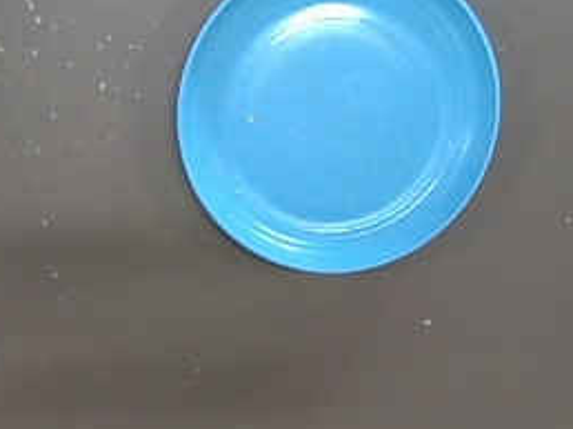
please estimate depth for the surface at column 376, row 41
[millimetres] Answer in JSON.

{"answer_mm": 554}

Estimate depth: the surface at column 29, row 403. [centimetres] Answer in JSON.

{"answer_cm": 58.0}

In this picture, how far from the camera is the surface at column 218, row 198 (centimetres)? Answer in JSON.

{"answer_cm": 55.3}

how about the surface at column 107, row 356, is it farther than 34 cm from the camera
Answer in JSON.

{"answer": true}

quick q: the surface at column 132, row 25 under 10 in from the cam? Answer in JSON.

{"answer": false}

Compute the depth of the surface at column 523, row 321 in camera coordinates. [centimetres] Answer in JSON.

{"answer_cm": 61.5}

